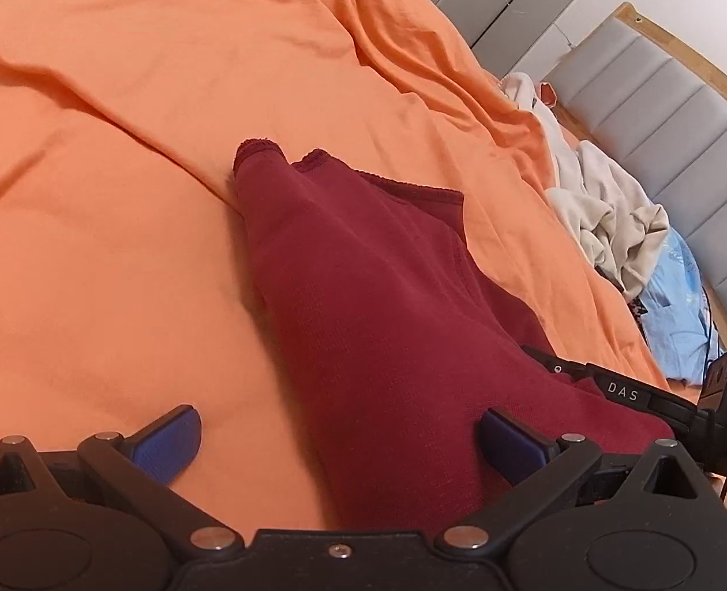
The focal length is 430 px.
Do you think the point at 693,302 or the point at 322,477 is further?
the point at 693,302

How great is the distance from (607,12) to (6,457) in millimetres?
2231

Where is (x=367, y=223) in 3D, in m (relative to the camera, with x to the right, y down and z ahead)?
(0.002, -0.039, 0.232)

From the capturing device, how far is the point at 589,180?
2.473ft

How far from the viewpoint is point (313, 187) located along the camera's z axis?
9.40 inches

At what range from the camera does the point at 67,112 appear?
0.672 ft

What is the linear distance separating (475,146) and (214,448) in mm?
589

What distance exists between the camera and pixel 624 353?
508 millimetres

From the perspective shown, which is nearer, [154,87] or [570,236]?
[154,87]

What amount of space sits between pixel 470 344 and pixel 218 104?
263 mm

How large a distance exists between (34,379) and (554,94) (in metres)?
1.588

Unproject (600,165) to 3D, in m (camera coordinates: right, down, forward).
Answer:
(0.505, -0.276, 0.785)

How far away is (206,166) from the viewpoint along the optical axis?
9.65 inches

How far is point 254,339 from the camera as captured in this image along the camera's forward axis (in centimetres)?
19.7

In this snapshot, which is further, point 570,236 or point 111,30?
point 570,236

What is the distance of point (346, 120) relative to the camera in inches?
16.46

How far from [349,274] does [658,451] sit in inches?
5.49

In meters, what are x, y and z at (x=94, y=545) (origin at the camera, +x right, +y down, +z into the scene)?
(-0.041, 0.039, 0.049)

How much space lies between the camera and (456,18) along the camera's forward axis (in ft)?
5.147

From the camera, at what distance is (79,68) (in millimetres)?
217

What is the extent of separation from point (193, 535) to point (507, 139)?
2.736ft

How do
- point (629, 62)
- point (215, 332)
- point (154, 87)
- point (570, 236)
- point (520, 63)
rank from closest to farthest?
point (215, 332) → point (154, 87) → point (570, 236) → point (629, 62) → point (520, 63)

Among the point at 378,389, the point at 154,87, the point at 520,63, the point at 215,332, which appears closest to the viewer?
the point at 378,389
